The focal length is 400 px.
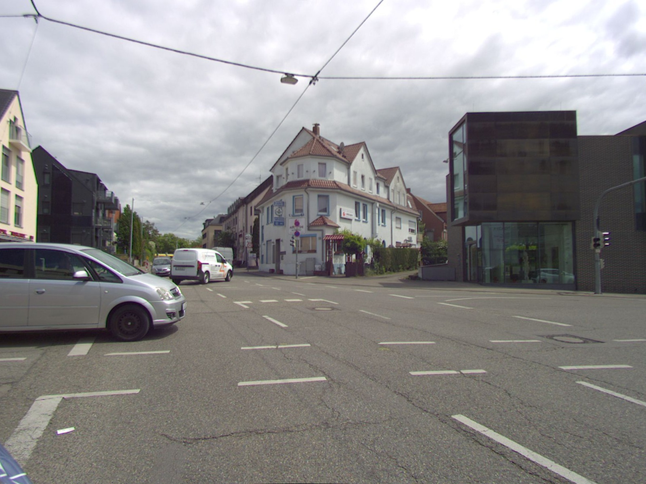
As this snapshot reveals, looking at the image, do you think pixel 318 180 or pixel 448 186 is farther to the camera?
pixel 318 180

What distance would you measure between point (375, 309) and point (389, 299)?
335 cm

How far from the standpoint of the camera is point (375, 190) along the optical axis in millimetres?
43531

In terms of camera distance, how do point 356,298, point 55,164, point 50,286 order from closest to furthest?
point 50,286
point 356,298
point 55,164

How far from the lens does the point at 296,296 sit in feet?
46.1

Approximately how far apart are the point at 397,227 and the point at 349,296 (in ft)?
113

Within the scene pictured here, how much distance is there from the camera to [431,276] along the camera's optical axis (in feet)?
94.7

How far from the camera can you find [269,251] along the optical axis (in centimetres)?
4151

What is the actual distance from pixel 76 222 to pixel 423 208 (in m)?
48.9

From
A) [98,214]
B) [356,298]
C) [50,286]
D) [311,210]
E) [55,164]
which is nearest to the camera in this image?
[50,286]

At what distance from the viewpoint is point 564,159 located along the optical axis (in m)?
23.4

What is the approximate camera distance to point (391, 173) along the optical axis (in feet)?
158

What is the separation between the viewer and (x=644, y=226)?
23618 mm

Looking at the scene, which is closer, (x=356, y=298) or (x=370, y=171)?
(x=356, y=298)

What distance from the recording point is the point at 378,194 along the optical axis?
44.3 meters

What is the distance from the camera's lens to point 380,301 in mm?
13149

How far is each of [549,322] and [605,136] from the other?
2039 cm

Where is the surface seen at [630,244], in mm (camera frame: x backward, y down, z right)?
(-23524, 121, 17312)

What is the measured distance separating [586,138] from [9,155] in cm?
3704

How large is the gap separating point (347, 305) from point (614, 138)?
70.5ft

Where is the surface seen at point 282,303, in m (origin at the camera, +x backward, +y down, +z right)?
(-11.59, 1.74, -1.19)

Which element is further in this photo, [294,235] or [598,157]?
[294,235]

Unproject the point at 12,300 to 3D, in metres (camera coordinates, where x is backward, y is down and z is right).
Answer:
(-5.96, 0.87, -4.76)
